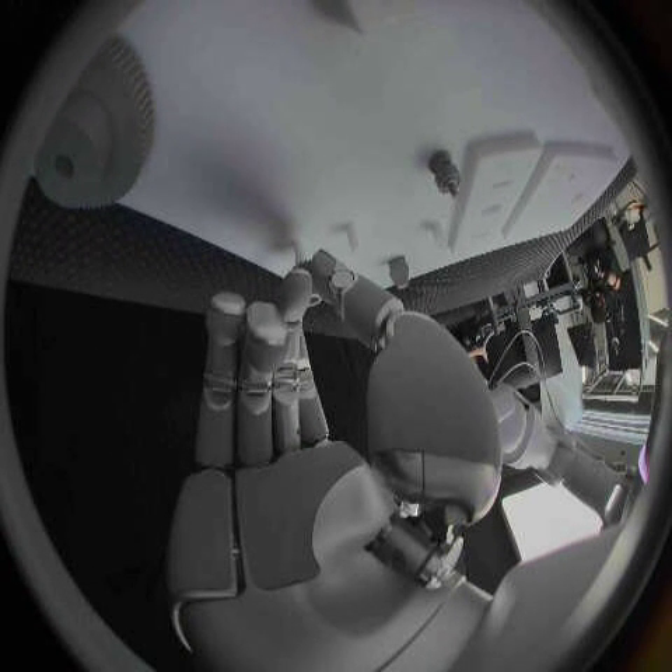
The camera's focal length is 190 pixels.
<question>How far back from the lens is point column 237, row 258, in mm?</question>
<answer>136 mm</answer>
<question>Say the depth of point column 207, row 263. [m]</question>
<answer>0.131 m</answer>
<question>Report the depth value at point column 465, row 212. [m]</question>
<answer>0.110 m</answer>
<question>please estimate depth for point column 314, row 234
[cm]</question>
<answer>12.9 cm</answer>
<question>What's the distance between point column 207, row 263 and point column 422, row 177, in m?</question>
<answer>0.162 m</answer>
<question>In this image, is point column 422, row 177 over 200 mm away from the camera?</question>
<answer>No</answer>
